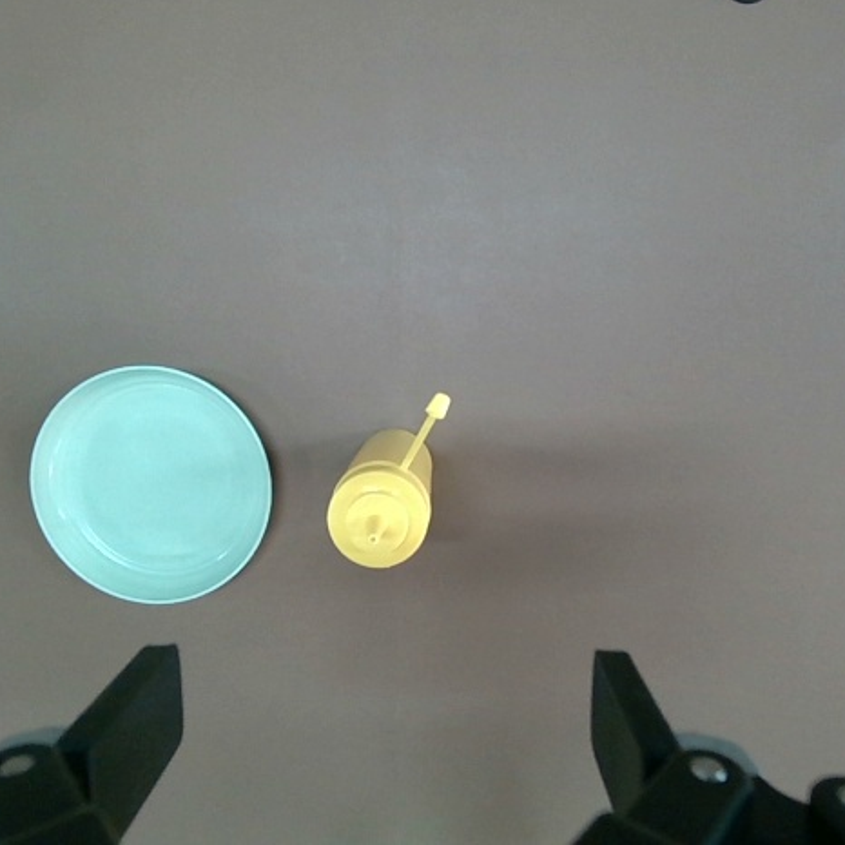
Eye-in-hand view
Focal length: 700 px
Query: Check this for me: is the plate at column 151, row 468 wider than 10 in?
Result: nope
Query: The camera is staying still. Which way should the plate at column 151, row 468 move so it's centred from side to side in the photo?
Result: right
